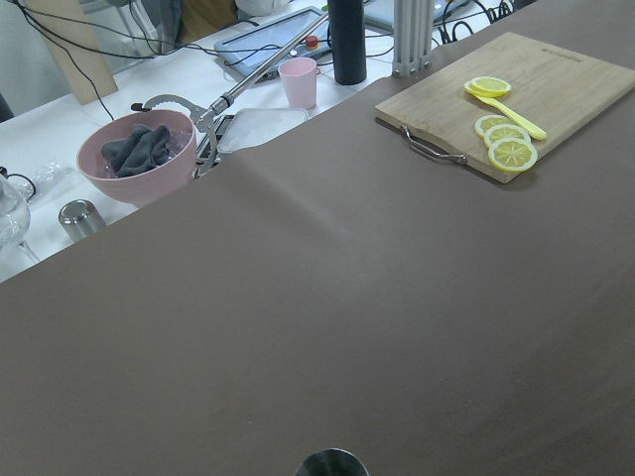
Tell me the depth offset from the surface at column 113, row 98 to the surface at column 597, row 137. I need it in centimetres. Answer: -46.3 cm.
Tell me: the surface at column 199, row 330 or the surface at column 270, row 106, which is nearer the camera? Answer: The surface at column 199, row 330, I think.
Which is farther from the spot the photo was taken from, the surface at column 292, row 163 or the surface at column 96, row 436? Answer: I'd go with the surface at column 292, row 163.
